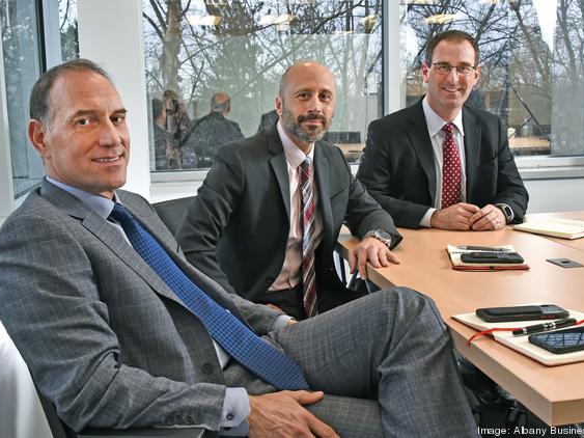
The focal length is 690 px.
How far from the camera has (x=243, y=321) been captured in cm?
179

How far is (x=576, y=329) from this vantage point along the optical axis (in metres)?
1.40

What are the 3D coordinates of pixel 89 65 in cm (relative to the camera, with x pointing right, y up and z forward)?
(-48, 37, 163)

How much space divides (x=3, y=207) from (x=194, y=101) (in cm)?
210

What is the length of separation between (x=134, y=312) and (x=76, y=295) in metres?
0.15

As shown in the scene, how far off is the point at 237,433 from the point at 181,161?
334cm

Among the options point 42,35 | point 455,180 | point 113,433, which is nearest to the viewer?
point 113,433

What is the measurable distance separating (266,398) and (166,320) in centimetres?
28

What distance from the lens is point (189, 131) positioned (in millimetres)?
4545

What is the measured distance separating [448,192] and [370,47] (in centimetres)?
204

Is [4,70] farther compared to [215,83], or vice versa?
[215,83]

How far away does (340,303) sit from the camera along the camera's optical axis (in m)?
2.55

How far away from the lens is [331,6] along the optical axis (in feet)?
15.2

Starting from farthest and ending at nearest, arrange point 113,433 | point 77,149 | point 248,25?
point 248,25 → point 77,149 → point 113,433

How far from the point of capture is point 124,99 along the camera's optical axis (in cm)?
390

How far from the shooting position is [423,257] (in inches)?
87.9

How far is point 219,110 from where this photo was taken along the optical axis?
4543 mm

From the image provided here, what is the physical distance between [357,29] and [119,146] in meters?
3.39

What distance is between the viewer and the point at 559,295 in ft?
5.74

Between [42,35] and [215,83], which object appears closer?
[42,35]

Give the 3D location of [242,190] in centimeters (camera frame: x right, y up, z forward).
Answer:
(-17, 10, 239)

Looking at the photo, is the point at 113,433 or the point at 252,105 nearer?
the point at 113,433

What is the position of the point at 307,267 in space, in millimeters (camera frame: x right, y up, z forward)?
(56, -176, 2508)
